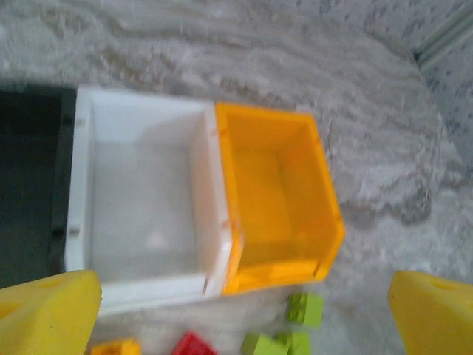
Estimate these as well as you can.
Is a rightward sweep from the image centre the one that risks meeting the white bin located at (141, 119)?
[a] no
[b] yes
a

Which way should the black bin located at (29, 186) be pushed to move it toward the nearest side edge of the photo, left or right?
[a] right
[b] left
b

